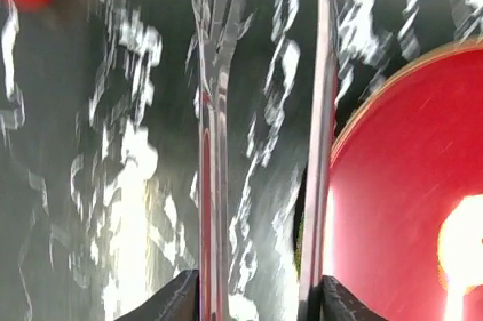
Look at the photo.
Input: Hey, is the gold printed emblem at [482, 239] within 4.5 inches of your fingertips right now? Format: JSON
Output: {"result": false}
